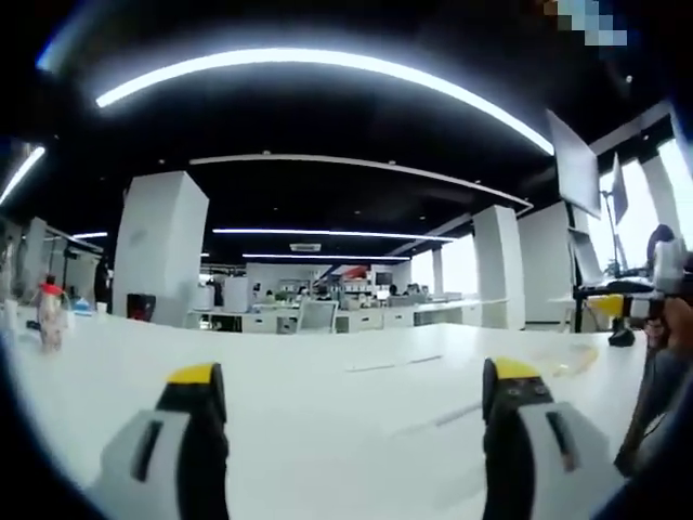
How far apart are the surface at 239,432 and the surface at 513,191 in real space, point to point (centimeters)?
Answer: 491.4 cm
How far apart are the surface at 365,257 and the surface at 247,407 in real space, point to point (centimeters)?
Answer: 548.9 cm
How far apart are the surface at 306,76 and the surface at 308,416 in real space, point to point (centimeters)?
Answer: 226.5 cm
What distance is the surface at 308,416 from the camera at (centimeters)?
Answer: 28.6 cm
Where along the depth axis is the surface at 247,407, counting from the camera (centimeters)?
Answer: 28.7 cm
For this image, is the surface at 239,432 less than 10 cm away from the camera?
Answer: nope
